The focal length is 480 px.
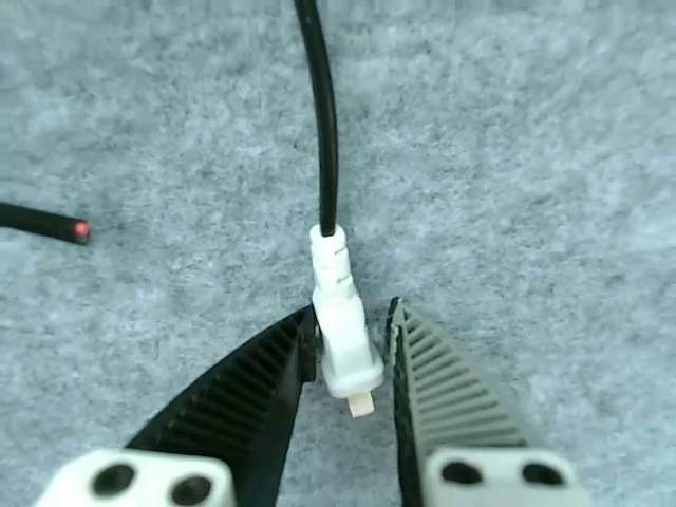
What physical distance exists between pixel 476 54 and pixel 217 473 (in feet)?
0.287

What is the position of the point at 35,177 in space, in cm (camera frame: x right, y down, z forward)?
(-6.5, -1.6, 10.3)

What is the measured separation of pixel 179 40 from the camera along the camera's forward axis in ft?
0.295

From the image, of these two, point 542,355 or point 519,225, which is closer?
point 519,225

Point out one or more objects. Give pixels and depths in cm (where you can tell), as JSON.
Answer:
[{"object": "black cord", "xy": [323, 116]}, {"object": "white two-prong plug", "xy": [343, 336], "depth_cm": 11.6}]

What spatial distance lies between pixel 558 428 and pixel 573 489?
9.8cm

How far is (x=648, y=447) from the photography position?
165 mm

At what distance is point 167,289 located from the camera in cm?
12.0

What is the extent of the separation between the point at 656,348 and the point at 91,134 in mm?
158

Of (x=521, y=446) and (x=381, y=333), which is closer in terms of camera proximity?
(x=521, y=446)

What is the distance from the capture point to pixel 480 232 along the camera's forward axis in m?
0.115

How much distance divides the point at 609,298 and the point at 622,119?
50 mm

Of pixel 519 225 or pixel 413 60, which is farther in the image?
pixel 519 225

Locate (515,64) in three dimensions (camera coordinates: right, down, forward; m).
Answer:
(0.035, -0.037, 0.094)

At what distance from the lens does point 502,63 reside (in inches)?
3.71

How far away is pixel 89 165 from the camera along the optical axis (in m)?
0.102

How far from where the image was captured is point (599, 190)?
0.110 metres

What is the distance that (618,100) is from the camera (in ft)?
0.325
